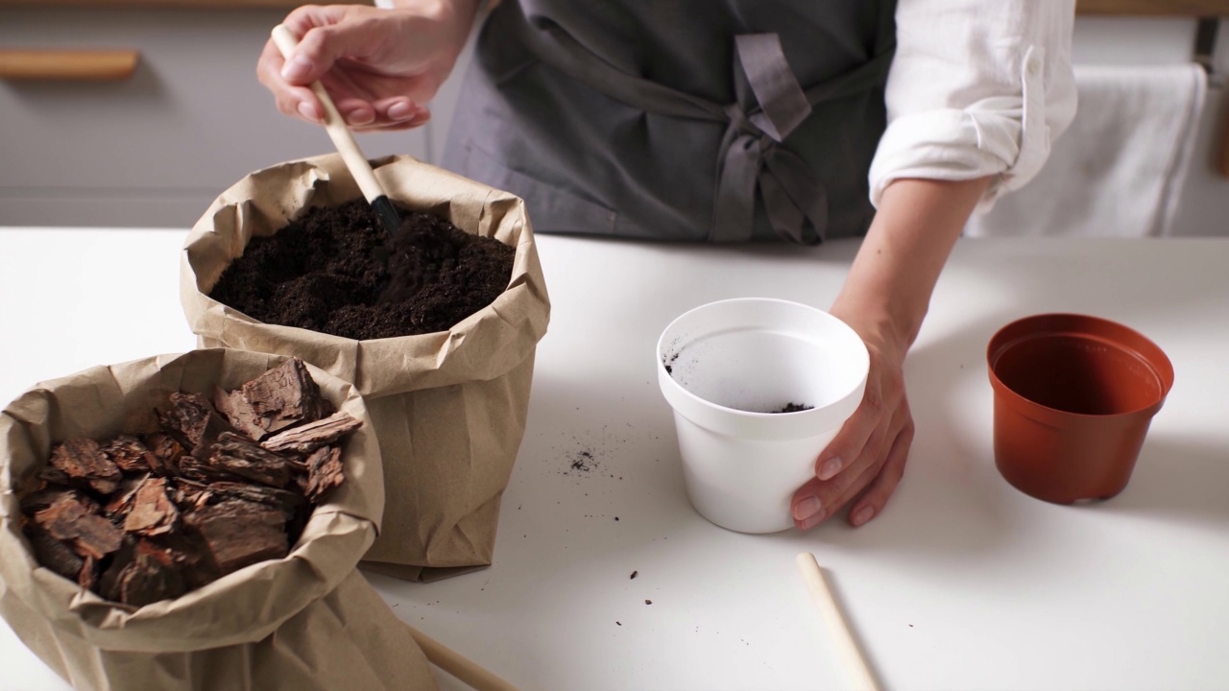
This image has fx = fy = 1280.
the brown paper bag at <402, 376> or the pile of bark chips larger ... the brown paper bag
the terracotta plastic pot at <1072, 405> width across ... 11.6 centimetres
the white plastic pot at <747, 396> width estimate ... 14.2 centimetres
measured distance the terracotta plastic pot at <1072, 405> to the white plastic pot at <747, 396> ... 21.0 centimetres
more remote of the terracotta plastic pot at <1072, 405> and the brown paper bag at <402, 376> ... the terracotta plastic pot
